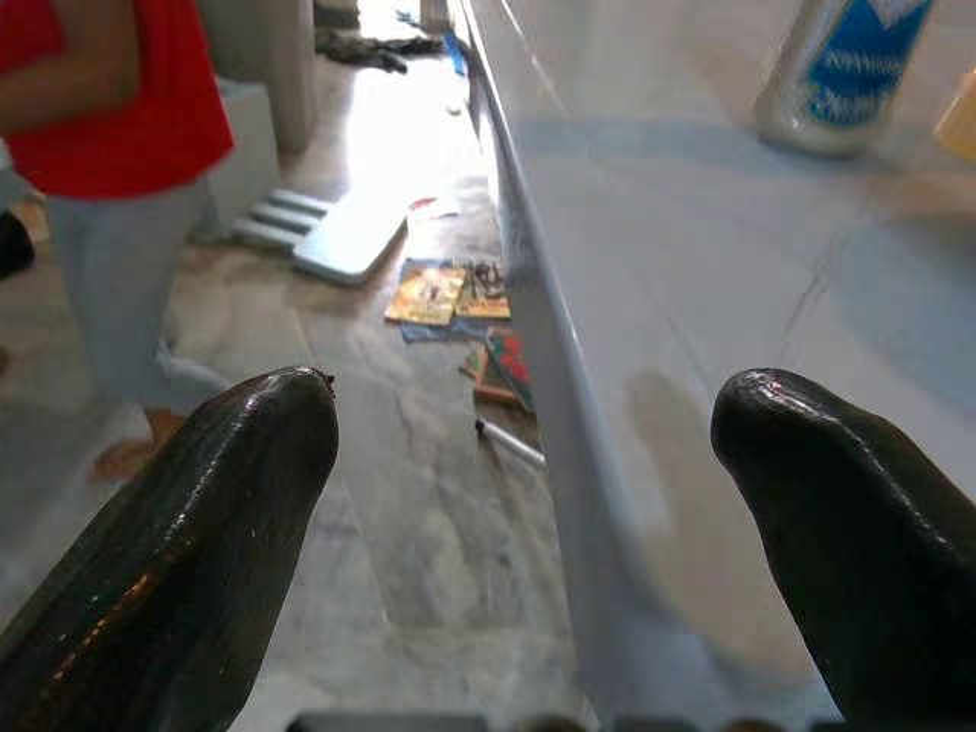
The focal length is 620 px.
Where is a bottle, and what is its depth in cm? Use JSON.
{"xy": [825, 99], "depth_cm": 25.7}
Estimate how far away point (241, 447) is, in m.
0.070
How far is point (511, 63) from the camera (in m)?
0.343
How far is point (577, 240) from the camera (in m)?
0.200
